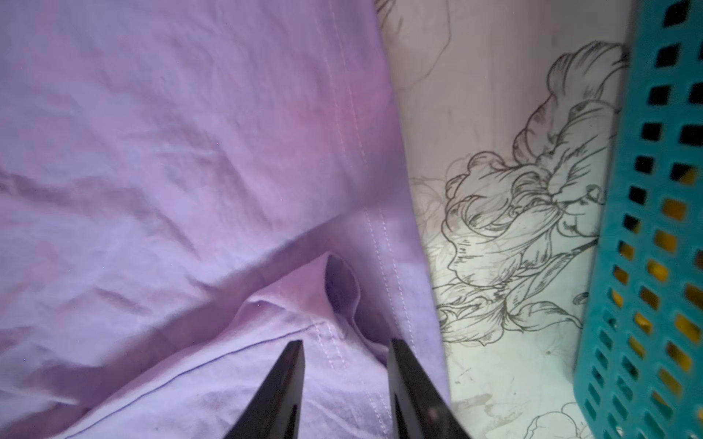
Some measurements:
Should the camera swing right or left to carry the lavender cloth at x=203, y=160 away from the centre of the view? right
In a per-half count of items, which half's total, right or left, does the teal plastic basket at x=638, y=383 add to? right
